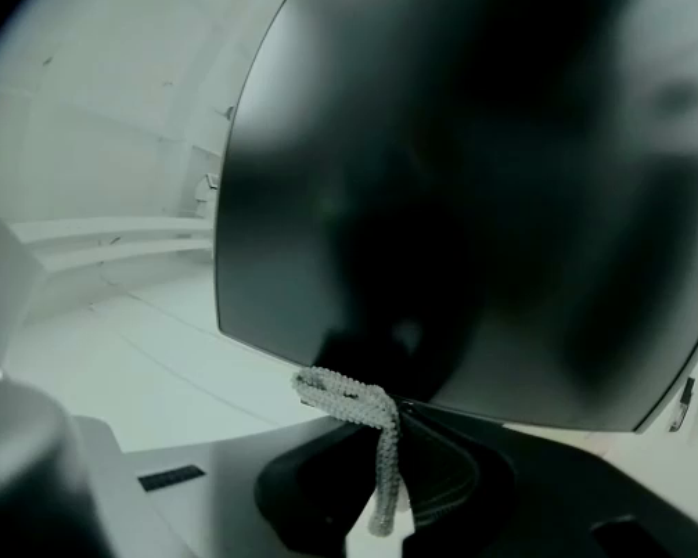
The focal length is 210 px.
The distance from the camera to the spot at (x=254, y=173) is 7.6 cm.
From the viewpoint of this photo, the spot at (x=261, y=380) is 78.4 cm away.
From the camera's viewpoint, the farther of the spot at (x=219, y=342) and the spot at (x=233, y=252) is the spot at (x=219, y=342).
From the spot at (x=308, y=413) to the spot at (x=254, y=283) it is 75.8 cm.
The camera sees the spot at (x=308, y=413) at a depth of 66.8 cm.
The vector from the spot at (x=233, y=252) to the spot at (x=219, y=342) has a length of 110.0 cm.
